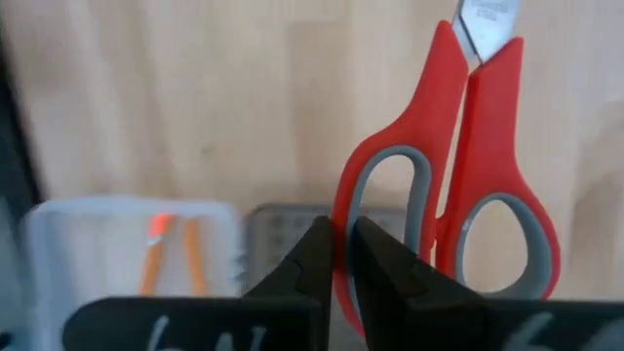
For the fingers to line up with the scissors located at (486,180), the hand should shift 50 mm to the right.
